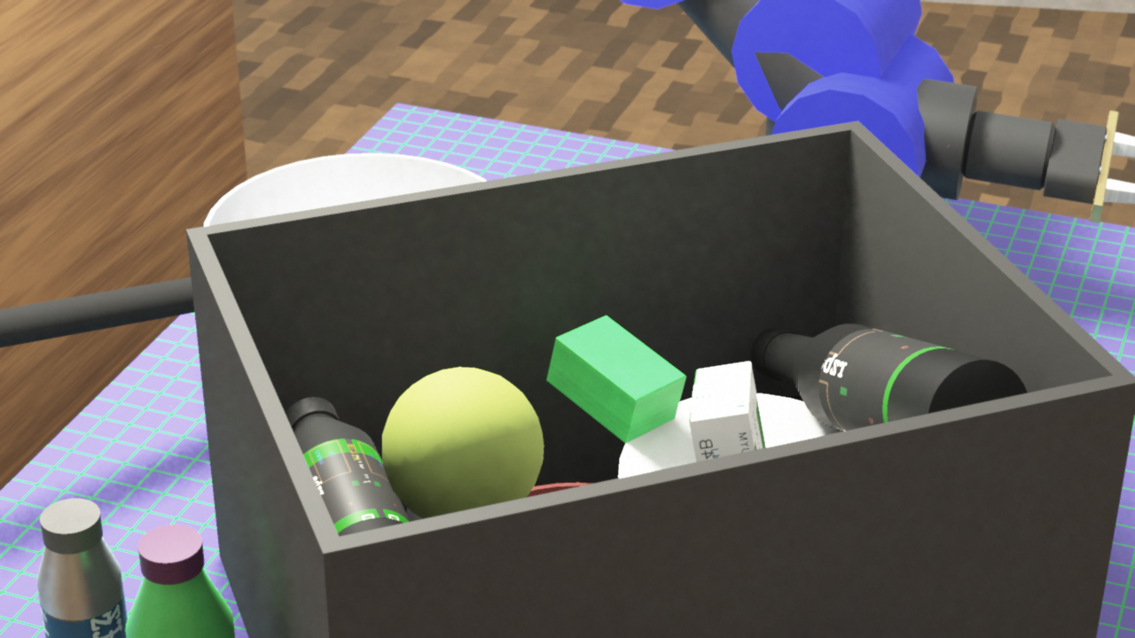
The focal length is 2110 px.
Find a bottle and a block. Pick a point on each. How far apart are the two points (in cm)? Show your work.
Bottle: at (878, 375), depth ≈ 109.8 cm
Block: at (615, 378), depth ≈ 114.6 cm
Gap across the image ≈ 13.5 cm
Depth gap = 114.6 - 109.8 = 4.8 cm
Total distance = sqrt(gap across the image^2 + depth gap^2) = sqrt(13.5^2 + 4.8^2) = 14.3 cm
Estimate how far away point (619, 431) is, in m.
1.153
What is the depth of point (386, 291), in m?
1.183
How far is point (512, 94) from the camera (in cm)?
373.5
